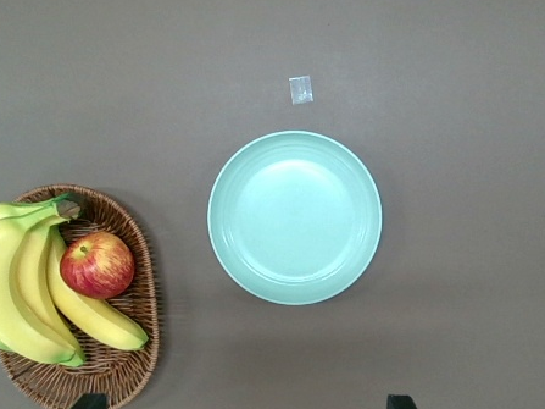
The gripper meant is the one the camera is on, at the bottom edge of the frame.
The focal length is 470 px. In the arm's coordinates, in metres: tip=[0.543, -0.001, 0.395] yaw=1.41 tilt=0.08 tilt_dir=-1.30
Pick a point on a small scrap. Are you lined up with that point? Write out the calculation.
Small scrap: at (301, 89)
Where the gripper would land: (294, 237)
Error right in the image ≈ 0.011 m
Error up in the image ≈ 0.171 m
Image right, in the arm's axes = (cos(yaw), sin(yaw)) = (cos(1.41), sin(1.41)) = (0.160, 0.987)
Image up, in the arm's axes = (-sin(yaw), cos(yaw)) = (-0.987, 0.160)
Move = error right × image right + error up × image up = 0.011 × (0.160, 0.987) + 0.171 × (-0.987, 0.160) = (-0.167, 0.038) m
Goal = tip + move = (0.543, -0.001) + (-0.167, 0.038) = (0.376, 0.037) m
Length of the move = √((-0.167)² + 0.038²) = 0.171 m
Lined up (within 0.02 m)? 0.171 ≥ 0.02, so no
